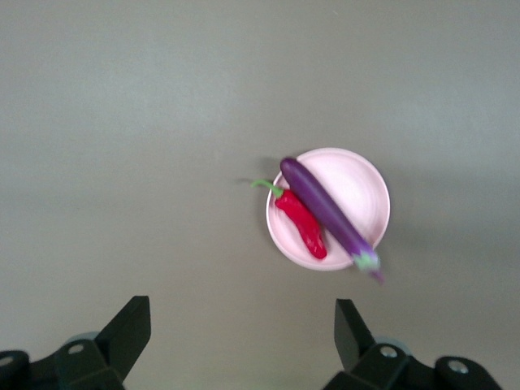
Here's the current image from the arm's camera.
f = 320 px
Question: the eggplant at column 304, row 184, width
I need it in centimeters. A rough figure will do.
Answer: ~4 cm

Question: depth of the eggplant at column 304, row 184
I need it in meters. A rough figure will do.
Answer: ~0.47 m

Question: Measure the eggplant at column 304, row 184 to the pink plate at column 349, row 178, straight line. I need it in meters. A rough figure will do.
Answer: ~0.09 m

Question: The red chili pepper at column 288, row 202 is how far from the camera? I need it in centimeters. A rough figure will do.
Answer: ~50 cm

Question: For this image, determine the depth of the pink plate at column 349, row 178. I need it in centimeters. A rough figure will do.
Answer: ~52 cm

